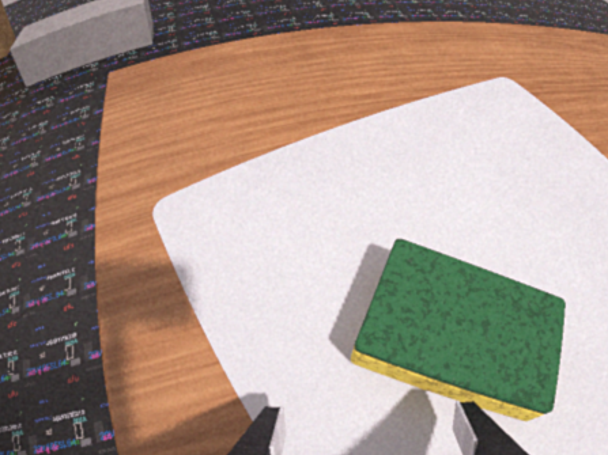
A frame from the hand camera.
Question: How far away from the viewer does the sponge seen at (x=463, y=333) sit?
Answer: 17.2 centimetres

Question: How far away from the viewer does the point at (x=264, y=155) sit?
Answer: 28.0 centimetres

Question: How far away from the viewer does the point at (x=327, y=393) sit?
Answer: 18.2 centimetres

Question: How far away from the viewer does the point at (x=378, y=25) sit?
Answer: 41.9 centimetres

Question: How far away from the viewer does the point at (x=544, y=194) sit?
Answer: 26.0 centimetres

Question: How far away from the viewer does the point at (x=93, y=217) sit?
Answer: 122.3 centimetres

